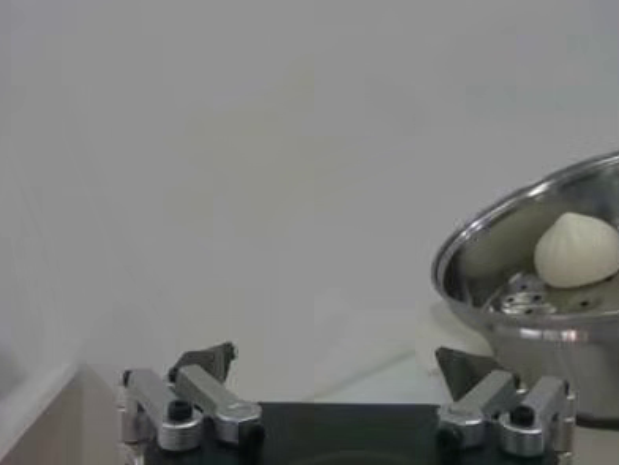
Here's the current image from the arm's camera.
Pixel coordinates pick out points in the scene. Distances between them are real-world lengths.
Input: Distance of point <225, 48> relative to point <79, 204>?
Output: 11.5in.
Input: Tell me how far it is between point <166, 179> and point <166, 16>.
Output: 8.3in.
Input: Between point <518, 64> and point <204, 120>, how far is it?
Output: 16.4in.
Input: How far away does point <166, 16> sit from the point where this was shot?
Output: 26.2in.
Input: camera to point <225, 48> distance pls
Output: 26.5in.
